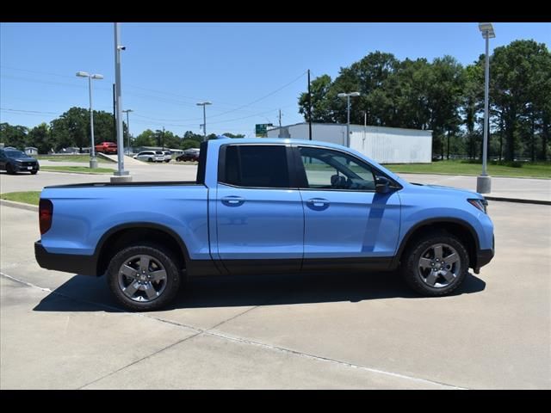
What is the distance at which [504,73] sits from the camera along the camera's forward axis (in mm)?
64312

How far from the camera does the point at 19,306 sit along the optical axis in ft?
16.8

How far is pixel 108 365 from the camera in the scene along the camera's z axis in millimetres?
3658

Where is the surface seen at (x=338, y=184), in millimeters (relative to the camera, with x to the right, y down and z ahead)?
(717, -249, 5152)

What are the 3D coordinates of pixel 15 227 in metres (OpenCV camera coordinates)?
(-5.66, 0.46, 9.89)

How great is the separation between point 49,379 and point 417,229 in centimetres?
388

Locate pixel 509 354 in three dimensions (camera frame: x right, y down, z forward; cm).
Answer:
(193, 123, 376)

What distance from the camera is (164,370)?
3553mm

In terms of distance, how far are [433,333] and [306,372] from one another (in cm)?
144

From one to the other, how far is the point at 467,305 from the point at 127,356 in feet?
11.7

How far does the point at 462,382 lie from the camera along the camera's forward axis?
3.31m

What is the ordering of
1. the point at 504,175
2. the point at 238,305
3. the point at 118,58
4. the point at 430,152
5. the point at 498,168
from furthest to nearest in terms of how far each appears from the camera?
the point at 430,152 → the point at 498,168 → the point at 504,175 → the point at 118,58 → the point at 238,305

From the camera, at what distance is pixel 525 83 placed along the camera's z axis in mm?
63719

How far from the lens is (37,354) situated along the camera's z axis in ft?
12.6

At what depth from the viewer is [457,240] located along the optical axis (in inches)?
206

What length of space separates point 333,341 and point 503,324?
1.73 m

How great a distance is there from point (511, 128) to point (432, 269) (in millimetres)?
70944

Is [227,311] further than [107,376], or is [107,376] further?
[227,311]

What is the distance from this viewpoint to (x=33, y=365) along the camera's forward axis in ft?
12.0

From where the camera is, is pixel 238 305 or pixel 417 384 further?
pixel 238 305

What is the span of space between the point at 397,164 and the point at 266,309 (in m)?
48.7

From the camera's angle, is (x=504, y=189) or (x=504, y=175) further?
(x=504, y=175)

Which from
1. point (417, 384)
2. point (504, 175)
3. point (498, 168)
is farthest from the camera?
point (498, 168)
